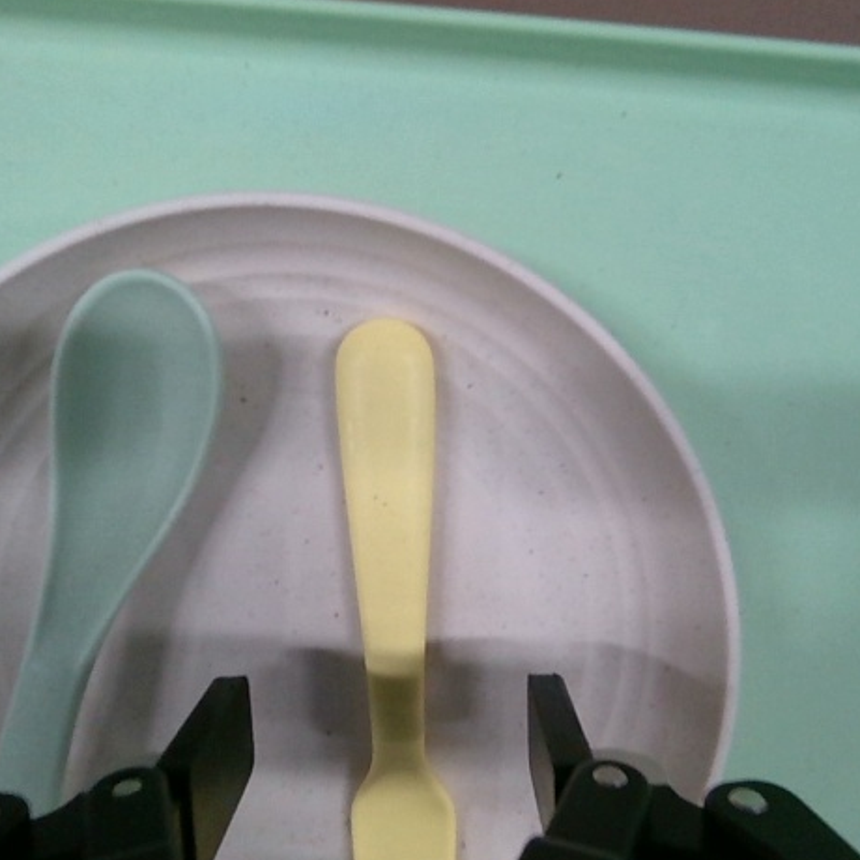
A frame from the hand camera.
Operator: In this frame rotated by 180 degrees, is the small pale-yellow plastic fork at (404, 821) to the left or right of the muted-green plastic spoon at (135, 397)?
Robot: left
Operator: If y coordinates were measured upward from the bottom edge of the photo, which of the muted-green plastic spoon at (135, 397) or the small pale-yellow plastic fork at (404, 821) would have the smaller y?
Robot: the small pale-yellow plastic fork
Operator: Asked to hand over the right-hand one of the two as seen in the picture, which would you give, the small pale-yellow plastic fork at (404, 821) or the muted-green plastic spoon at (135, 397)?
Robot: the small pale-yellow plastic fork
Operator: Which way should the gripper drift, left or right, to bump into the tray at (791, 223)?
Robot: right
